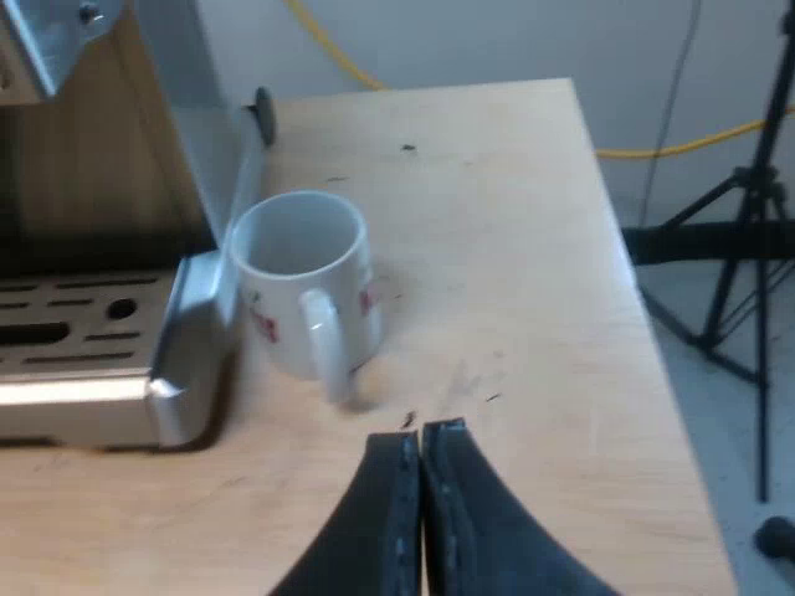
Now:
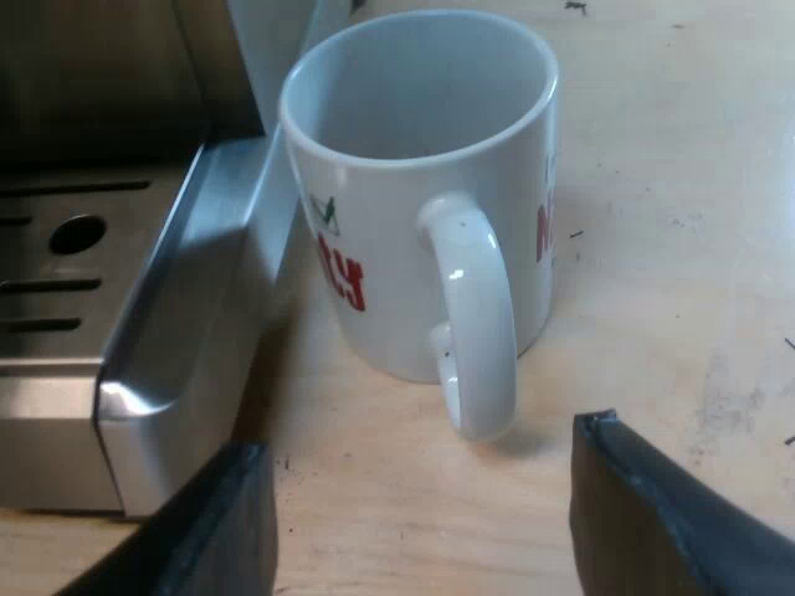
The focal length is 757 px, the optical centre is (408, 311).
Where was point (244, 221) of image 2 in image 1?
[210, 298]
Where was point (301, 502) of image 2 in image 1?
[246, 442]
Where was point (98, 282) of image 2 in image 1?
[139, 333]
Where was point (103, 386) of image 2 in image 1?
[149, 383]
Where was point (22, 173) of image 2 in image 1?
[82, 273]
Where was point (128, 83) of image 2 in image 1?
[143, 224]
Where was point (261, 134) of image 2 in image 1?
[215, 248]
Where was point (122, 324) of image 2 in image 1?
[155, 354]
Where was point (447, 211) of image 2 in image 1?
[311, 298]
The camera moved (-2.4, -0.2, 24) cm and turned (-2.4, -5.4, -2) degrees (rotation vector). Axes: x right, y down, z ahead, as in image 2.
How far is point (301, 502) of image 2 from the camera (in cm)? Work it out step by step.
Match in image 1: (246, 442)
Lens distortion: small
Without the rotation = (246, 442) rotated by (2.4, 5.4, 2) degrees = (316, 403)
Disparity in y = 403 - 502 = -99 px
Pixels from centre = 403 - 311 = 92 px
Depth = (focal length * move down - pixels from centre * move ahead) / disparity = (757 * (-0.2) - 92 * 24) / (-99) = (-151.4 - 2208) / (-99) = -2359.4 / (-99) = 23.8 cm
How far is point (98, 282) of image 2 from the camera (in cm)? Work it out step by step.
Match in image 1: (139, 333)
Lens distortion: small
Without the rotation = (139, 333) rotated by (2.4, 5.4, 2) degrees = (217, 293)
Disparity in x = 217 - 98 = 119 px
Pixels from centre = 217 - 408 = -191 px
Depth = (focal length * move right - pixels from centre * move ahead) / disparity = (757 * (-2.4) - (-191) * 24) / 119 = (-1816.8 - (-4584)) / 119 = 2767.2 / 119 = 23.3 cm
